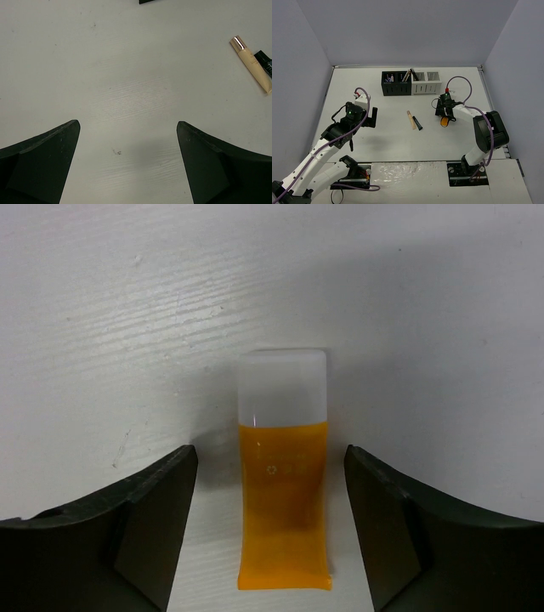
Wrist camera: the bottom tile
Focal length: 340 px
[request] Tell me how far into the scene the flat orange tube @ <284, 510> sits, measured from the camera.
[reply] 14.0 cm
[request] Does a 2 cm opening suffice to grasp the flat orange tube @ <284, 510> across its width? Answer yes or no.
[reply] no
